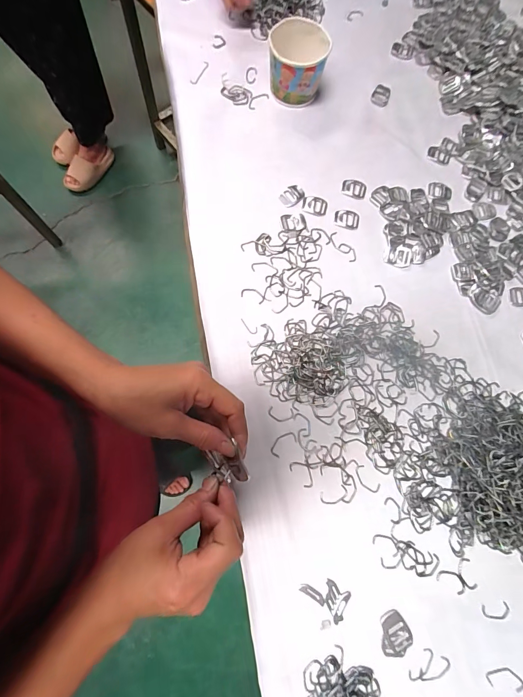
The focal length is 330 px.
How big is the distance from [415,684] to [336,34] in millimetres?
1003

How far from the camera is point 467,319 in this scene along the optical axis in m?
0.49

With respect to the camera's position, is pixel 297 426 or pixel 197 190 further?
pixel 197 190

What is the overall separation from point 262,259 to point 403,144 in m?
0.33

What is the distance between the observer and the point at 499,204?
0.55 metres

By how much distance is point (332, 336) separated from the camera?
470mm

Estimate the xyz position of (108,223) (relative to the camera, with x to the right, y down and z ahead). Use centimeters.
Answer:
(-61.7, -50.6, 134.9)

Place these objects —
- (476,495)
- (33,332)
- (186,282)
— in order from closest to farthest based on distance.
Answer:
(33,332)
(476,495)
(186,282)

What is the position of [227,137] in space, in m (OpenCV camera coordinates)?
(-0.055, -0.342, 0.540)

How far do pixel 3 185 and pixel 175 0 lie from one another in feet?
2.40

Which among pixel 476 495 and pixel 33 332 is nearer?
pixel 33 332

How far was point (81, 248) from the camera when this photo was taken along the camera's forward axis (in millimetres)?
1322

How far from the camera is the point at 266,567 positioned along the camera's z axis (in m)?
0.40

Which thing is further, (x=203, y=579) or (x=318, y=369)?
(x=318, y=369)

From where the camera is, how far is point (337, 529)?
0.41m

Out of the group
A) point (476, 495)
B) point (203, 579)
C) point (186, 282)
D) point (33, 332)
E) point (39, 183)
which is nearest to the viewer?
point (203, 579)

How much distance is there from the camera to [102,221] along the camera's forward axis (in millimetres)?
1348

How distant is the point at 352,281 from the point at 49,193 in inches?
62.74

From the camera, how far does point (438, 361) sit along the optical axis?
47.4cm

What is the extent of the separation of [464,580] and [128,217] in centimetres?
148.6

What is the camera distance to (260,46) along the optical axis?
589mm

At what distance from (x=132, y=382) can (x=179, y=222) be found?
1251 mm

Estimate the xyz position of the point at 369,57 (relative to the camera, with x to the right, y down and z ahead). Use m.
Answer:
(0.201, -0.542, 0.621)
